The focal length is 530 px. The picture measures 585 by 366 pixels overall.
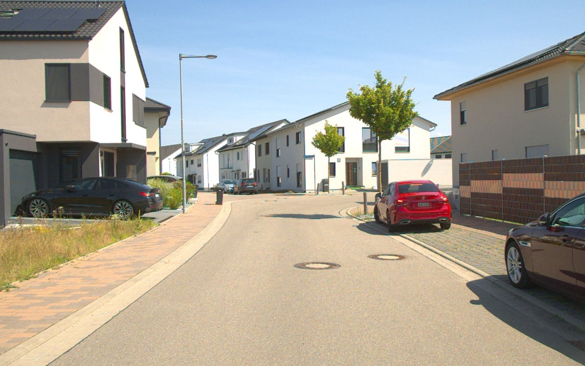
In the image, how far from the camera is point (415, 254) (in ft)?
36.4

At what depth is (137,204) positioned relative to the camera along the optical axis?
18.4 meters

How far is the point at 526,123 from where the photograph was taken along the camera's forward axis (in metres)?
23.9

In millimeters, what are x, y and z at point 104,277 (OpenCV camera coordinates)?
(-2883, 1386, 8223)

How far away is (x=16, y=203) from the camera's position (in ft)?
62.4

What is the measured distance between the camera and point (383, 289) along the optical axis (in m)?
7.58

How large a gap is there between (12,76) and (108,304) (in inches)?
648

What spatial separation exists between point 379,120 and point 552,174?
7623mm

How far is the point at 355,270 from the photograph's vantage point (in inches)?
358

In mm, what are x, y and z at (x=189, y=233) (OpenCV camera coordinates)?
(-2837, 1319, 14682)

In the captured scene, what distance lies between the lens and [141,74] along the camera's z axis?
28.7 metres

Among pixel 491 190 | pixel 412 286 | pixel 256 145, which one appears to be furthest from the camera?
pixel 256 145

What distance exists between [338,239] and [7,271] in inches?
304

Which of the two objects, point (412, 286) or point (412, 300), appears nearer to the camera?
point (412, 300)

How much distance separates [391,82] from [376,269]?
43.5ft

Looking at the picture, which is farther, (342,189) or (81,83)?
(342,189)

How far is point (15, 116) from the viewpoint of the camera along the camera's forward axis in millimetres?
19942

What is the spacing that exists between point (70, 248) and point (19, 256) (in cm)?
85

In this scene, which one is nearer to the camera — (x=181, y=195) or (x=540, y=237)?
(x=540, y=237)

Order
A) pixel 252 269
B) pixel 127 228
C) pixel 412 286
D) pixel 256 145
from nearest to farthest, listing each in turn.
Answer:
pixel 412 286 < pixel 252 269 < pixel 127 228 < pixel 256 145

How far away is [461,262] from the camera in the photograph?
9910mm

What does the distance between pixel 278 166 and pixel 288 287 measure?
4889 centimetres

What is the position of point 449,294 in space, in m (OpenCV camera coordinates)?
(2.15, 1.46, 7.28)
